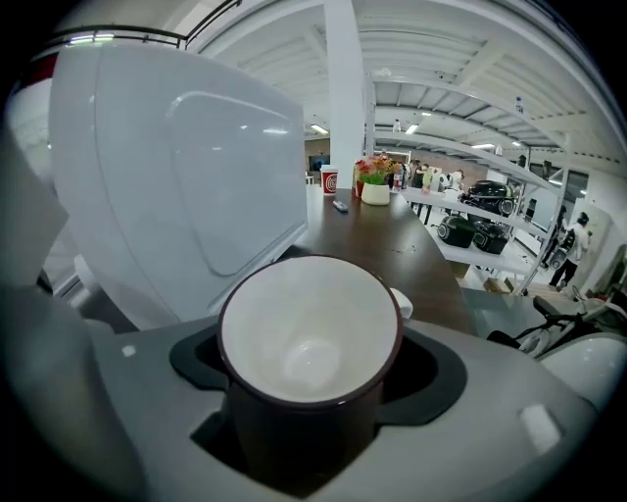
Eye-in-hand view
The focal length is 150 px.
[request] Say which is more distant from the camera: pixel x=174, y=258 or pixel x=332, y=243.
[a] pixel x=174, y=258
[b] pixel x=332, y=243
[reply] [b]
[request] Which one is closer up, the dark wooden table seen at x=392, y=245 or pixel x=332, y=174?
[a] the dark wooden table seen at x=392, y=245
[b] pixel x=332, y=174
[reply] [a]
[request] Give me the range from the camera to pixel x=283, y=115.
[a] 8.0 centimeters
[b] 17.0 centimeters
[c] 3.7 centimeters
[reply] [b]
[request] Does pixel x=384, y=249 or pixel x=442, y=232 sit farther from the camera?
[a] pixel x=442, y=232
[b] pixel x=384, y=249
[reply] [a]
